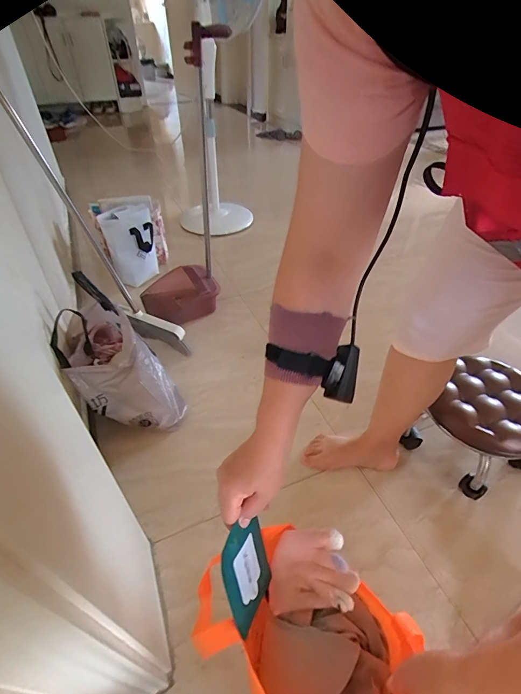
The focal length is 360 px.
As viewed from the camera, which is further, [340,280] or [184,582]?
[184,582]

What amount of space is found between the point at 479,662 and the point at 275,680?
25.7 centimetres

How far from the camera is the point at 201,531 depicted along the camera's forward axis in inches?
30.87

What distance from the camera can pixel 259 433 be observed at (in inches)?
16.79

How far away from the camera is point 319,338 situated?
41.8 cm

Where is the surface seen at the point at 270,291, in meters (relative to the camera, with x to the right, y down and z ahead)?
(0.039, -0.218, 1.441)

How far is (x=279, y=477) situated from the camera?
42.1 cm

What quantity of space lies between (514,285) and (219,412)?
2.390 ft

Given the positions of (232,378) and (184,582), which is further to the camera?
(232,378)

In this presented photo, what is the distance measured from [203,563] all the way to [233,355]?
0.589 m

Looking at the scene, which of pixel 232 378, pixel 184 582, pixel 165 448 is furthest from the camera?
pixel 232 378

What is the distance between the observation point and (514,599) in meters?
0.670

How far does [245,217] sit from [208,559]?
1.490 m

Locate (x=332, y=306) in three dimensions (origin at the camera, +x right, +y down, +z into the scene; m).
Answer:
(0.078, -0.043, 0.390)

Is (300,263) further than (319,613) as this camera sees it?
No

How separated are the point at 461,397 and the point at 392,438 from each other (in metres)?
0.177

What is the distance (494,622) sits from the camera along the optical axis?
64.8cm

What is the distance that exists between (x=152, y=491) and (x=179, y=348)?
0.425 m

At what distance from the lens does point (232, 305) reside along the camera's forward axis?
4.421 ft

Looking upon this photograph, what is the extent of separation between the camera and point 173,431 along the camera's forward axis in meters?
0.942

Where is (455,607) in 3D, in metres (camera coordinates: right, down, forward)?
(0.360, 0.482, 0.672)

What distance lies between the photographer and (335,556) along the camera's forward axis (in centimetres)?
45.9

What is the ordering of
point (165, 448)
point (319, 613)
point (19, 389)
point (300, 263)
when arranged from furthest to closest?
point (165, 448) > point (19, 389) > point (319, 613) > point (300, 263)
